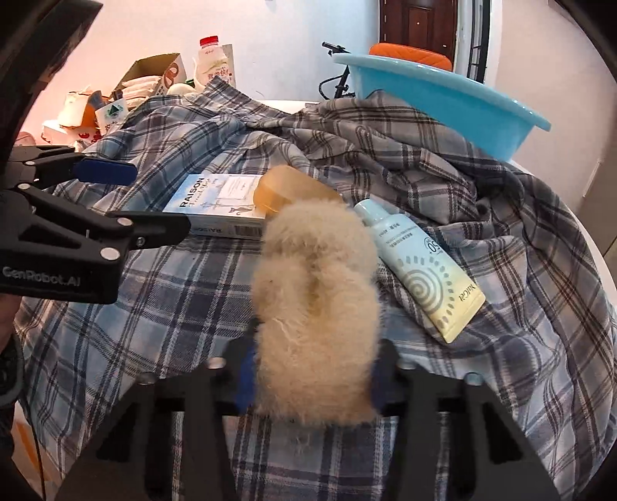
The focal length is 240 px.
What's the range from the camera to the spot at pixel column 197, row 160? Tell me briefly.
Along the camera's viewing axis, the spot at pixel column 197, row 160 is 21.8 cm out.

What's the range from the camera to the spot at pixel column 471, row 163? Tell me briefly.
Along the camera's viewing axis, the spot at pixel column 471, row 163 is 14.3 cm out.

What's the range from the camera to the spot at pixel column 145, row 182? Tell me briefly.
Along the camera's viewing axis, the spot at pixel column 145, row 182 is 17.2 cm out.

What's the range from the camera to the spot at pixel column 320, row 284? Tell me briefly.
Along the camera's viewing axis, the spot at pixel column 320, row 284 is 9.9 cm out.

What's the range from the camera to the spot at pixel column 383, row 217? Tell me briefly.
Along the camera's viewing axis, the spot at pixel column 383, row 217 is 14.5 cm out.

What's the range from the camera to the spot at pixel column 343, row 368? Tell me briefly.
Along the camera's viewing axis, the spot at pixel column 343, row 368 is 8.3 cm out.

